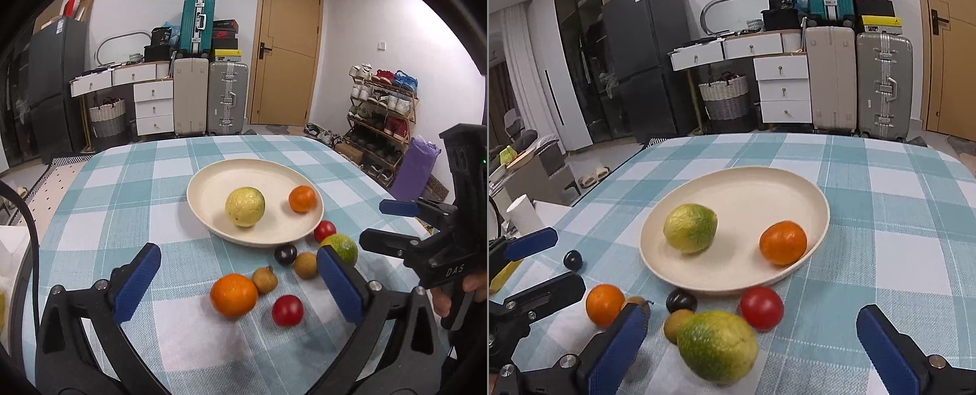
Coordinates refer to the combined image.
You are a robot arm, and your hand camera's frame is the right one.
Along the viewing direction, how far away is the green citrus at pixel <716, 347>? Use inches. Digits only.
5.1

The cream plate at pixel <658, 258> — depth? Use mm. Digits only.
260

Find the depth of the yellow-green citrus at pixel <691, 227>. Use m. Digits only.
0.244

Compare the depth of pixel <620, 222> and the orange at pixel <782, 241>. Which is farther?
pixel <620, 222>

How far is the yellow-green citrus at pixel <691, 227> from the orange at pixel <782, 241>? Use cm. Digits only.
8.8

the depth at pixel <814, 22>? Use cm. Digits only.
135.6

